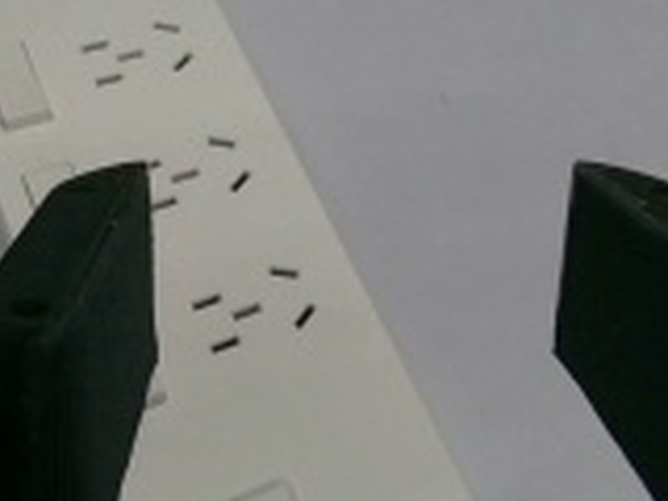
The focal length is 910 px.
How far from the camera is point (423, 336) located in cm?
27.7

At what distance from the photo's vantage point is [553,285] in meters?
0.295

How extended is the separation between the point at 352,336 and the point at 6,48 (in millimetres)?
130

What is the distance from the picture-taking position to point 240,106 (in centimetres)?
26.7

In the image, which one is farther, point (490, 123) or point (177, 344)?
point (490, 123)

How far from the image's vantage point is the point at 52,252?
0.086 m

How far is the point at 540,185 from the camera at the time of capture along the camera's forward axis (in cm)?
31.0

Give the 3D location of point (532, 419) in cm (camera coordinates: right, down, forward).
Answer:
(5.9, 5.0, 27.3)

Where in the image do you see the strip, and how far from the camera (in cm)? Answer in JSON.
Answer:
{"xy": [189, 290], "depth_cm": 24.0}

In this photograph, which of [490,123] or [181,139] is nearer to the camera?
[181,139]

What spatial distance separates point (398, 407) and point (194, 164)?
88mm

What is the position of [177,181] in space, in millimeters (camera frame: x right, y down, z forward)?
(-45, -20, 255)

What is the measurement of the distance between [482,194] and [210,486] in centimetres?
13.7

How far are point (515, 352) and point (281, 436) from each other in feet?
0.288

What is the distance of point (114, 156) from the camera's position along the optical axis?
0.252 meters

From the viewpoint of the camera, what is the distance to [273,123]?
26.7cm

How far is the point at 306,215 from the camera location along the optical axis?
0.840 ft

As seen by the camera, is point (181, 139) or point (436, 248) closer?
point (181, 139)
